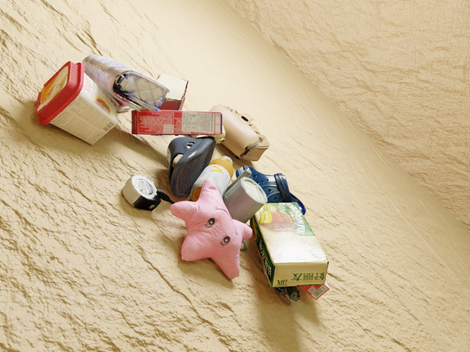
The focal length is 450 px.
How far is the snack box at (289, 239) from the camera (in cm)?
97.9
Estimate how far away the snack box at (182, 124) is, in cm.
103.5
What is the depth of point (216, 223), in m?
0.841
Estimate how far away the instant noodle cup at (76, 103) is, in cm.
86.4
